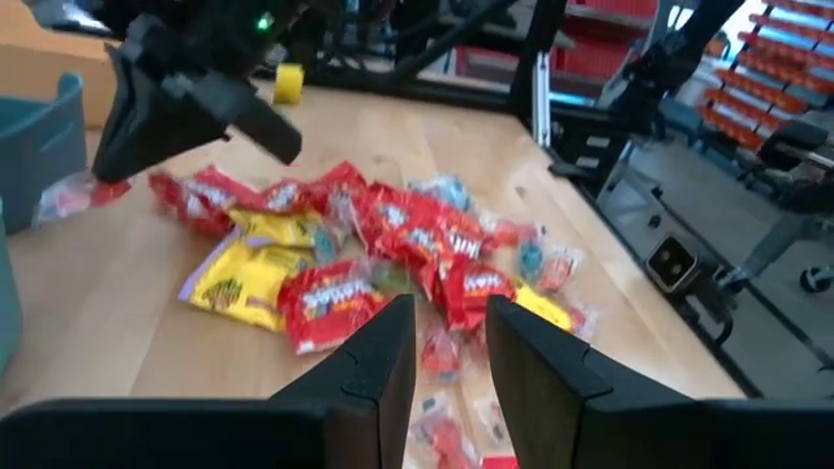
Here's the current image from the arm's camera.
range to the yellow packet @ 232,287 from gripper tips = 22.8 cm
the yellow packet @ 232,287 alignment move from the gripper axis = 14.0 cm to the left, then 7.5 cm down
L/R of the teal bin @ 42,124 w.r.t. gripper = Left
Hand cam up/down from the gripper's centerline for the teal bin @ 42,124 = Up
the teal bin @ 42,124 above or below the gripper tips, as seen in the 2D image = Above
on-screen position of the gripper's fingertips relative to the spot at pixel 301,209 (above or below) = Below
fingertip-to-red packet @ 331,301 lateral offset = 7.3 cm to the left
